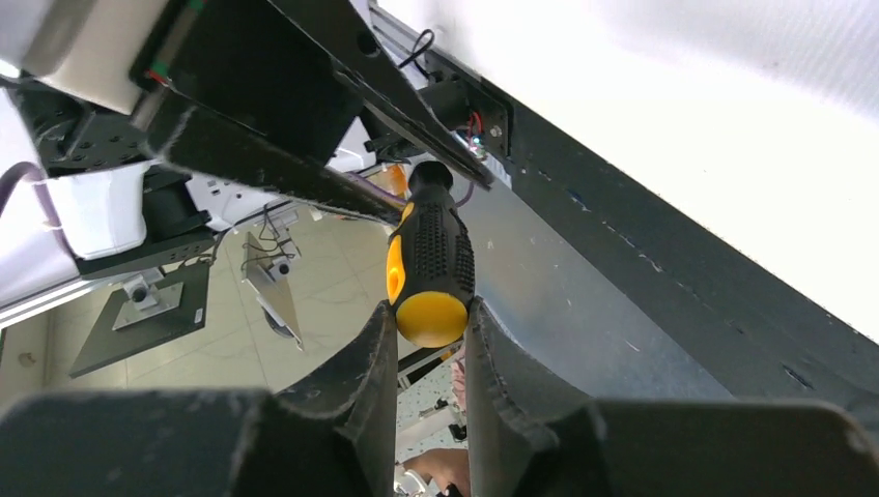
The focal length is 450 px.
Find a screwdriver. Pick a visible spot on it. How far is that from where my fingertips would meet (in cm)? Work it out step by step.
Where the fingertips would meet: pixel (428, 298), depth ≈ 14.9 cm
Screwdriver: pixel (431, 271), depth ≈ 12.8 cm
Ahead = object depth − fingertip depth = 12.8 − 14.9 = -2.1 cm
Right of the fingertips ≈ 0.1 cm
Down from the fingertips ≈ -1.0 cm
Distance = √(ahead² + right² + down²) = √((-2.1)² + 0.1² + (-1.0)²) = 2.3 cm
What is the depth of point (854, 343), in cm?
26.3
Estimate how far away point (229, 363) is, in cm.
304.2
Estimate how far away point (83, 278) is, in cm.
39.6
